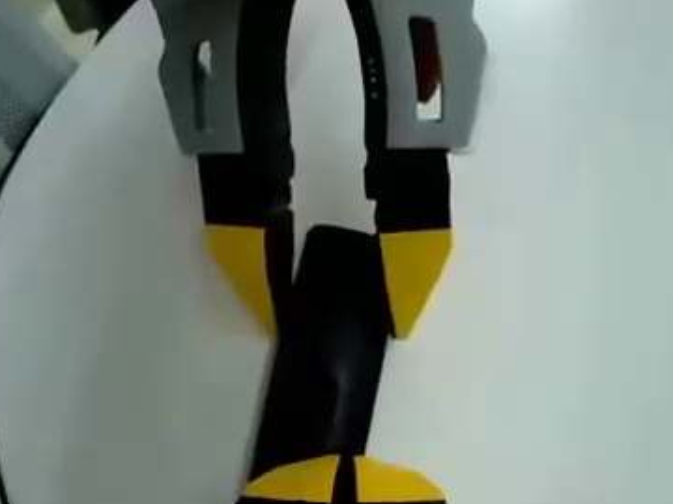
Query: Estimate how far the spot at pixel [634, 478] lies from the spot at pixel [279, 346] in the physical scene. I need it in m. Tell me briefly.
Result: ~0.176 metres
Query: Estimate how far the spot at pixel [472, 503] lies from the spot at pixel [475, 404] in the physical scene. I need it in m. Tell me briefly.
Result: ~0.041 metres
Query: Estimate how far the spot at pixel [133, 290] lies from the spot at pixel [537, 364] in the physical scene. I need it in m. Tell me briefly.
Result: ~0.176 metres
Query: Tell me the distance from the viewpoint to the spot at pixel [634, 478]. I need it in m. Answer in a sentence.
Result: I'd estimate 0.121 metres.
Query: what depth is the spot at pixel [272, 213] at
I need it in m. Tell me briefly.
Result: Looks like 0.120 metres.
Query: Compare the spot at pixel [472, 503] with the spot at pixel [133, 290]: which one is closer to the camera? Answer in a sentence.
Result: I'd say the spot at pixel [472, 503].
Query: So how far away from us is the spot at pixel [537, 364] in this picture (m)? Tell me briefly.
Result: 0.144 metres, roughly.
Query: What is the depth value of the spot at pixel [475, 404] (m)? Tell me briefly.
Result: 0.139 metres or so.
